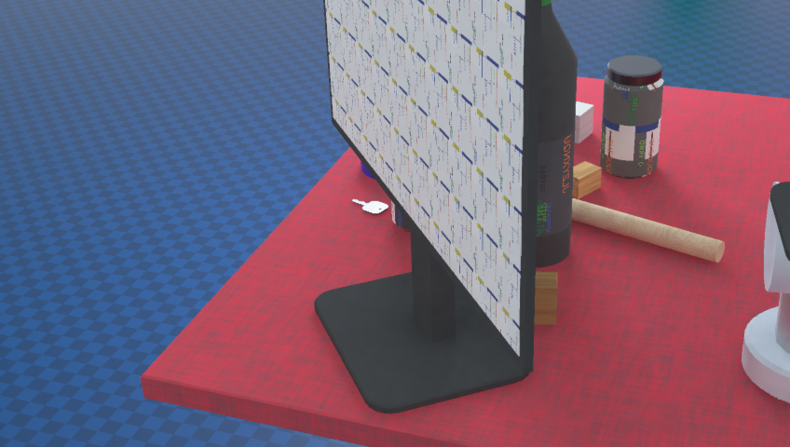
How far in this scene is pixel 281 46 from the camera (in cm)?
366.8

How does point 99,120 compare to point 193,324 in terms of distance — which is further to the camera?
point 99,120

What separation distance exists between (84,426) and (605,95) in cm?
112.7

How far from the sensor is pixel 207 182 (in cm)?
288.8

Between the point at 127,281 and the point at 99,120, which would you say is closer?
the point at 127,281

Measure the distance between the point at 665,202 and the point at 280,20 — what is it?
259.2 cm

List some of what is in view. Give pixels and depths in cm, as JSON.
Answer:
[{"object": "monitor", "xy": [454, 186], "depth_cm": 101.6}, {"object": "jar", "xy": [632, 116], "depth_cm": 146.9}]

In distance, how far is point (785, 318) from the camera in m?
1.11

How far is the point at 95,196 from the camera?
284.7 cm

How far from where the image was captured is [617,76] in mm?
1458

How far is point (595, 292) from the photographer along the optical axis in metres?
1.29

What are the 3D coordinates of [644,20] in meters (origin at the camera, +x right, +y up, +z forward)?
(0.778, 0.633, 3.739)

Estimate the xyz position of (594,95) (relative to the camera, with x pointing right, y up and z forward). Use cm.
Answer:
(29.2, 18.7, 175.0)

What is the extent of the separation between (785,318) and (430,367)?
0.34 meters

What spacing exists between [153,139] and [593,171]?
6.104 ft

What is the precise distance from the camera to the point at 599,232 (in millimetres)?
1403

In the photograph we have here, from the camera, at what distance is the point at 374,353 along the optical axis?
119.1cm

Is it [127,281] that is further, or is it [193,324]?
[127,281]
